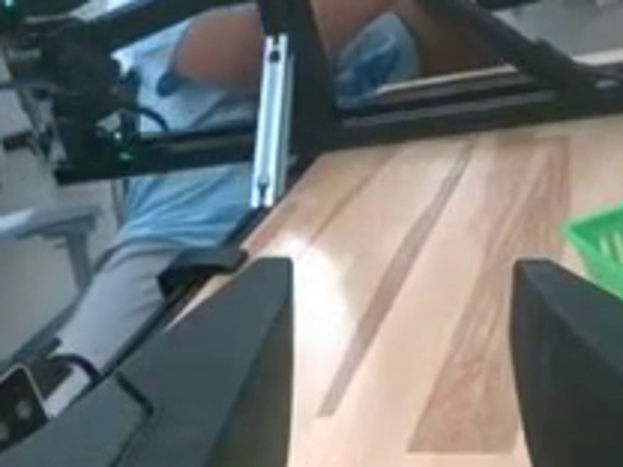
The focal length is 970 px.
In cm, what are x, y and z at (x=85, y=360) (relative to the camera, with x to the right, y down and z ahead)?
(-12.8, 7.1, 56.5)

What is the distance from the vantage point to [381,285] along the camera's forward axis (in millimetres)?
579

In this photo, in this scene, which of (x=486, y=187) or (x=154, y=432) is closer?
(x=154, y=432)

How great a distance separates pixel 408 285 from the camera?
22.47 inches

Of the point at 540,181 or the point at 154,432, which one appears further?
the point at 540,181

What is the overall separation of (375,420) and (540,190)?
0.253 meters

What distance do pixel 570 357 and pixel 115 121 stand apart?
0.895 meters

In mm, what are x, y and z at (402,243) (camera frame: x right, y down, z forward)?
(59, 5, 629)

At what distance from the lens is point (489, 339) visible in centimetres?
49.6

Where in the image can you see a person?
(253, 34)

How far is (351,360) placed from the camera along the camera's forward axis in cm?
51.3

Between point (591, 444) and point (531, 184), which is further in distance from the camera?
point (531, 184)

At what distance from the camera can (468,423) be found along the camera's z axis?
43.9 cm

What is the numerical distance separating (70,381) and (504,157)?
0.356m

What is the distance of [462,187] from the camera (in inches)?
27.07

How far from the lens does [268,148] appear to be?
0.780 metres

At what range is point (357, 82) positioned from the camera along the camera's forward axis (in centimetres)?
92.0

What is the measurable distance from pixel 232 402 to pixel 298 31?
760 millimetres
